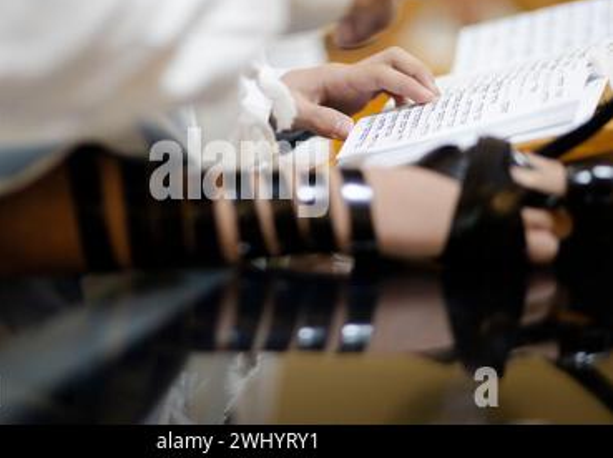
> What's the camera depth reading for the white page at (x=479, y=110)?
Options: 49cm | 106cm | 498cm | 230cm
106cm
